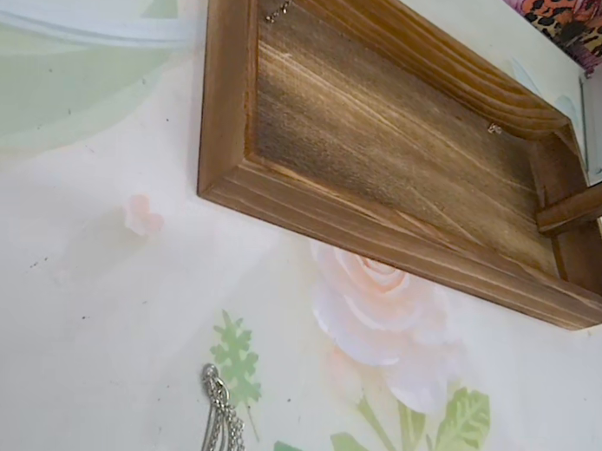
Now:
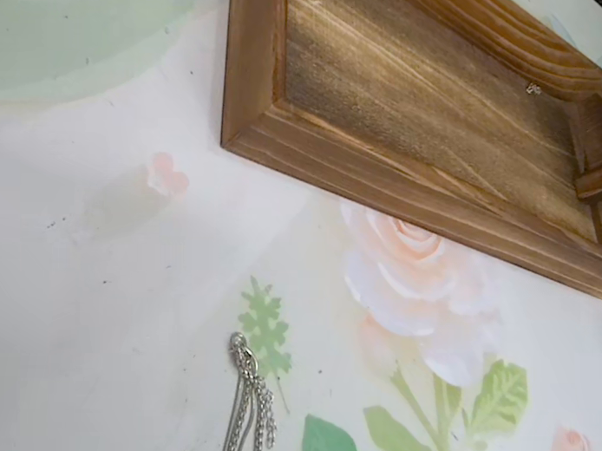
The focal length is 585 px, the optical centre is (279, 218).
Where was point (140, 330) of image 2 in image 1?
[117, 363]
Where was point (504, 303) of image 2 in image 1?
[467, 333]
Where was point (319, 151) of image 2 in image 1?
[286, 192]
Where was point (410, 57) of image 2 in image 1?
[376, 101]
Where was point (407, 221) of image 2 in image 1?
[372, 256]
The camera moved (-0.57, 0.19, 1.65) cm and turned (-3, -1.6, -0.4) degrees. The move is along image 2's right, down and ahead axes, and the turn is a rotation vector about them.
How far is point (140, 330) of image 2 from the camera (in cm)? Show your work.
In image 1: (117, 363)
Lens distortion: small, but non-square pixels can throw off triangulation
Estimated depth ≈ 19.3 cm
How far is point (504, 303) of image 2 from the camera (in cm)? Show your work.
In image 1: (467, 333)
Lens distortion: small, but non-square pixels can throw off triangulation
Estimated depth ≈ 31.9 cm
